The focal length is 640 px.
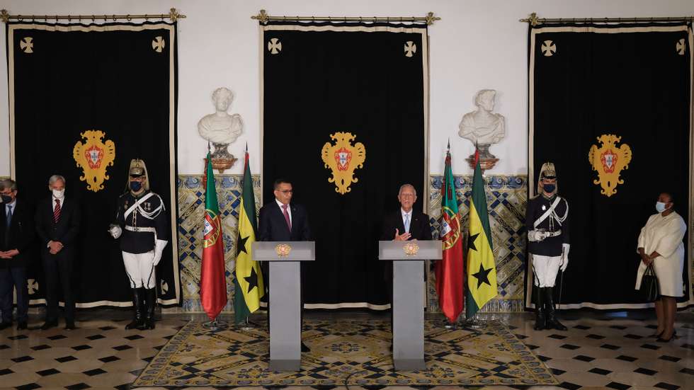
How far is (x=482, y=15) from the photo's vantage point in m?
7.81

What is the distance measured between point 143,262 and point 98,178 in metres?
1.27

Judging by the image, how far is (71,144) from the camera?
7.68 metres

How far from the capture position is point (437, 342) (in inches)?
267

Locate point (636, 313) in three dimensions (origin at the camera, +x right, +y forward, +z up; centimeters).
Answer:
(357, 793, -147)

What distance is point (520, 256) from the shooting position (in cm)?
791

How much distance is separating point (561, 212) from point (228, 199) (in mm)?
3875

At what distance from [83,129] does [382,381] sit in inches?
186

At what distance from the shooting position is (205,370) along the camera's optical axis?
5.81 metres

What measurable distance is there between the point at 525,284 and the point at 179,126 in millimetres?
4602

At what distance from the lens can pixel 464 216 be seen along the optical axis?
25.9 feet

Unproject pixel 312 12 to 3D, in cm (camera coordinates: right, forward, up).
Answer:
(-41, 775, 220)

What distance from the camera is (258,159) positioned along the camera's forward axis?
7727mm

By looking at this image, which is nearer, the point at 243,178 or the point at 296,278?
the point at 296,278

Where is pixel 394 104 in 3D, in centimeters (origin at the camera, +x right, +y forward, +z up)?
(57, 771, 109)

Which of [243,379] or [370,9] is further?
[370,9]

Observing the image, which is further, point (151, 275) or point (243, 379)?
point (151, 275)

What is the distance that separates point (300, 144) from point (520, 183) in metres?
2.71

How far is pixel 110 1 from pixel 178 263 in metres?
3.25

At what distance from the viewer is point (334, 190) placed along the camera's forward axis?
304 inches

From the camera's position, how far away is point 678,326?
7504mm
